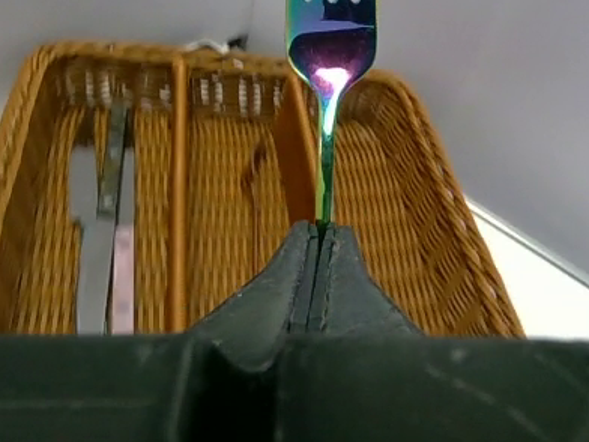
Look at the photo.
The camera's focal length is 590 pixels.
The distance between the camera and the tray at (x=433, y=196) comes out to 16.6 inches.
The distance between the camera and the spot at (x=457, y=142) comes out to 20.8 inches.
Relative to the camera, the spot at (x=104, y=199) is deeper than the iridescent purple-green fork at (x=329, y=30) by 9.9 inches.
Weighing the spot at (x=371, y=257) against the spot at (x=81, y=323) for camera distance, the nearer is the spot at (x=81, y=323).
